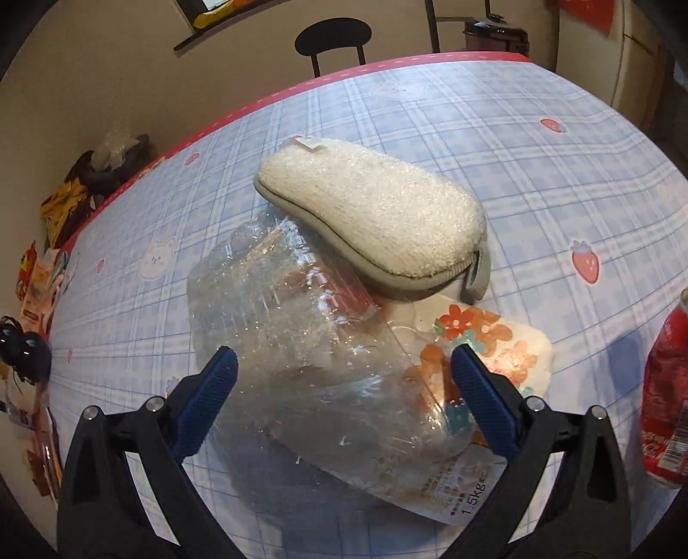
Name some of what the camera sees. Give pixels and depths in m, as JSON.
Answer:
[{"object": "sponge", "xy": [374, 214], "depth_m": 0.139}, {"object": "wrapper", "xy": [300, 344], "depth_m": 0.115}]

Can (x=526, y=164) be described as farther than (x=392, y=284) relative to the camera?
Yes

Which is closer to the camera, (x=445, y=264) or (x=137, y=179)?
(x=445, y=264)

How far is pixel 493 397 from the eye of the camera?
0.071m

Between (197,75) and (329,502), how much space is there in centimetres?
127.0

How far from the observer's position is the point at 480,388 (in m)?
0.080

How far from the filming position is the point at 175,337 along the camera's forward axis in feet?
0.573

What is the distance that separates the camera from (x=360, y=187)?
15.4 centimetres

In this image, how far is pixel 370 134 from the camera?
214mm

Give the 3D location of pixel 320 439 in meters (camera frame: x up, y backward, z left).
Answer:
(-0.074, -0.102, 0.011)

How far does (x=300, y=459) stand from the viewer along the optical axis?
10.3 cm

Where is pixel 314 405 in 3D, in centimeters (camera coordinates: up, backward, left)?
(-5.7, -10.5, 1.3)

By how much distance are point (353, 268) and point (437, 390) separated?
7.3 centimetres

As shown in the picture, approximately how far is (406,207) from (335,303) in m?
0.068

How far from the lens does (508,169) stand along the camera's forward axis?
16.0 cm

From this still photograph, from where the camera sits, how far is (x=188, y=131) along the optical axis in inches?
36.07

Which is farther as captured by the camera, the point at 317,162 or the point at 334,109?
the point at 334,109

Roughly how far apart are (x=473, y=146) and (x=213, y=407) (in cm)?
23.7
